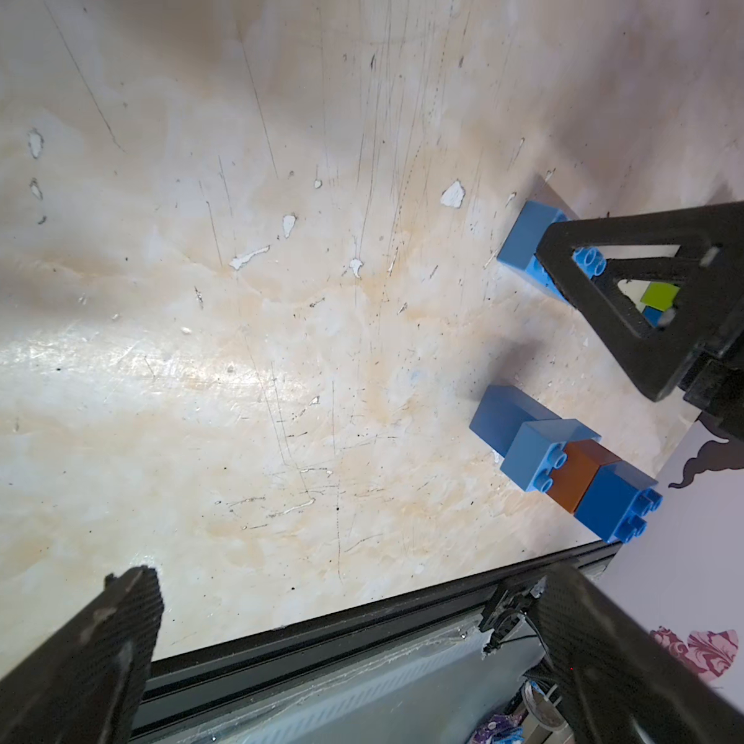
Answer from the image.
the brown brick at <586, 453> left-right relation to gripper: Right
the wider light blue brick at <537, 456> distance from fingertips: 0.168 m
the brown brick at <586, 453> distance along gripper axis: 0.118 m
